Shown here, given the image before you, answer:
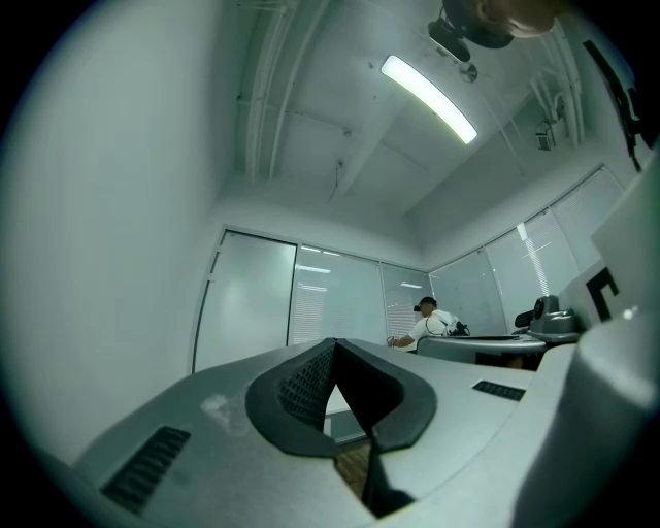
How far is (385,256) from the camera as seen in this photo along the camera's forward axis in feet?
8.271

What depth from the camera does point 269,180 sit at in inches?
85.26

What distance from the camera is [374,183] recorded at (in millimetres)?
2634

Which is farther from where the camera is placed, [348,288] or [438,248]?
[438,248]

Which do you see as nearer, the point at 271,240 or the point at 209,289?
the point at 209,289

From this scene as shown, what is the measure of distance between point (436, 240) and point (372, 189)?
161.6 cm

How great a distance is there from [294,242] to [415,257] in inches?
91.91

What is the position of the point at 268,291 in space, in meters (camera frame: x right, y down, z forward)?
(-0.700, 0.314, 1.592)

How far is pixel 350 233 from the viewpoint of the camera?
2.391m

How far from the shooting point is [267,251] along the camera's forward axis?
1.762m

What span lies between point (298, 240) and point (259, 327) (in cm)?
111.7

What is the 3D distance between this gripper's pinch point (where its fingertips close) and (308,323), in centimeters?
166.0

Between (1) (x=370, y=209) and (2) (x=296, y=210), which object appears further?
(1) (x=370, y=209)

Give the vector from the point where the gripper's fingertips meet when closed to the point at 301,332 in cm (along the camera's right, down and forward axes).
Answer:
(-34.8, 69.4, 144.4)

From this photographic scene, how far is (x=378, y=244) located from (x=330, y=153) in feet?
5.454

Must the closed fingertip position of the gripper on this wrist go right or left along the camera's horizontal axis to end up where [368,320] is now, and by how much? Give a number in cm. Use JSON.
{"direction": "right", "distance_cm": 44.9}

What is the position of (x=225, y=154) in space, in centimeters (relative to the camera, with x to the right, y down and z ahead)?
(-136.8, -136.9, 150.0)

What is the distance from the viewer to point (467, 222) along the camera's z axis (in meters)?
2.180

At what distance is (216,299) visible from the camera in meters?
1.328

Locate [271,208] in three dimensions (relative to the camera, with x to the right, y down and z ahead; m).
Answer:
(-0.843, -0.729, 1.980)

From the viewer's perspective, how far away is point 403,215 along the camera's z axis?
11.039ft

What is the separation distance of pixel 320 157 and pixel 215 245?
1936 millimetres

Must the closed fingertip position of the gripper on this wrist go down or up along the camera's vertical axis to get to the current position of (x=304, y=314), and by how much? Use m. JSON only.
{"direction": "down", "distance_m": 0.516}

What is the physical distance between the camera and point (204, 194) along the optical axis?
134.7 centimetres

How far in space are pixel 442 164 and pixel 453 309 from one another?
257.1 centimetres
